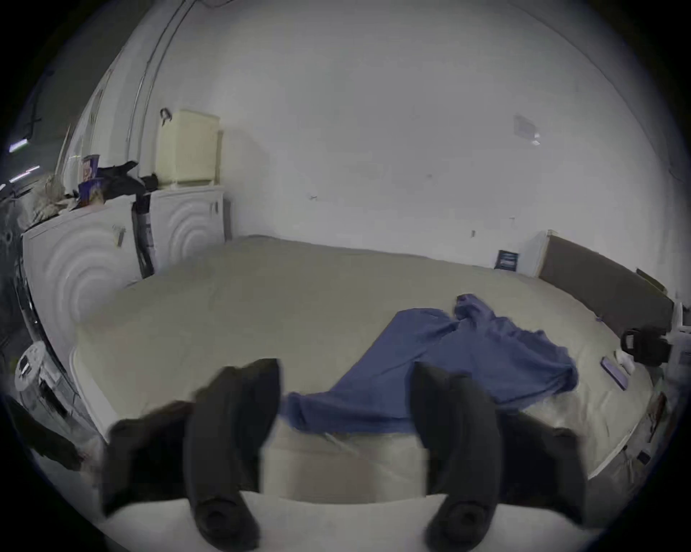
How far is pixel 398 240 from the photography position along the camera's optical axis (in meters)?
1.150

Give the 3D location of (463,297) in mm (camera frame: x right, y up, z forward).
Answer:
(357, -61, 557)

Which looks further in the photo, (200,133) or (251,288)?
(200,133)

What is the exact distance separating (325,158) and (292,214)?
39.3 cm

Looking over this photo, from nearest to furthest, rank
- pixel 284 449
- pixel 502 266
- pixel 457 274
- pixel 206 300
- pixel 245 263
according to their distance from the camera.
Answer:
pixel 284 449 < pixel 206 300 < pixel 245 263 < pixel 457 274 < pixel 502 266

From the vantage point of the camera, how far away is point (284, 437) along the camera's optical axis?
214mm

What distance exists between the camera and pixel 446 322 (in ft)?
1.510

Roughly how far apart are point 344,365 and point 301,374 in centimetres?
7.8

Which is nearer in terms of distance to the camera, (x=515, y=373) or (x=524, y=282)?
(x=515, y=373)

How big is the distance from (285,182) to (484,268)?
1318 millimetres

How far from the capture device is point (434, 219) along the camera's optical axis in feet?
3.514

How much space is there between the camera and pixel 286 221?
1224 mm

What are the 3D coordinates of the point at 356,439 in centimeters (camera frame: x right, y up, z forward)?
(1.5, -22.6, 22.5)

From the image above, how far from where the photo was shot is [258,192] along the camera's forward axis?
118.0cm

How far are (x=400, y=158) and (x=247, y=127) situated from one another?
1015mm

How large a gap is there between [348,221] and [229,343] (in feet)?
3.135

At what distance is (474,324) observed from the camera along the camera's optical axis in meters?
0.439

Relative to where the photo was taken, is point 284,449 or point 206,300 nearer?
point 284,449

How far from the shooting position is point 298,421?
23.3 centimetres

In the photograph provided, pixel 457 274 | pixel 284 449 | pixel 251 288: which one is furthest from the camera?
pixel 457 274

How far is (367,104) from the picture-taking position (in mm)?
878

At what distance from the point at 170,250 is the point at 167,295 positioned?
46.1 centimetres

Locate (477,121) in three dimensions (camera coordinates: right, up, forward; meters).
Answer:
(0.759, 0.905, 0.791)
